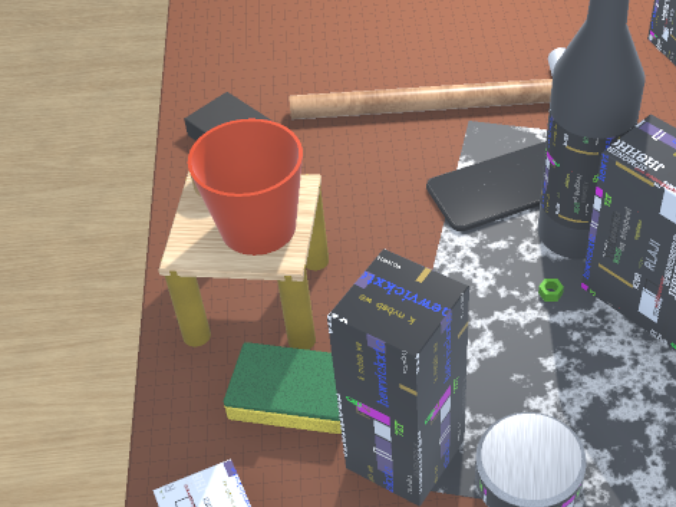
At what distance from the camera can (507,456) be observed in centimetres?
81.1

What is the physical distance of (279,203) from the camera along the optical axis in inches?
32.92

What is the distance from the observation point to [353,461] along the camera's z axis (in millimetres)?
839

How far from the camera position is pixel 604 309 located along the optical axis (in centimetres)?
94.4

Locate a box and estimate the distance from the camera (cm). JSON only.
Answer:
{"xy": [401, 374], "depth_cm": 70.9}

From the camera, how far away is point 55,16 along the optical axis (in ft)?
8.724

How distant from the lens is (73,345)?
1972mm

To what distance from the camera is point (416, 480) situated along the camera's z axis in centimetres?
79.9
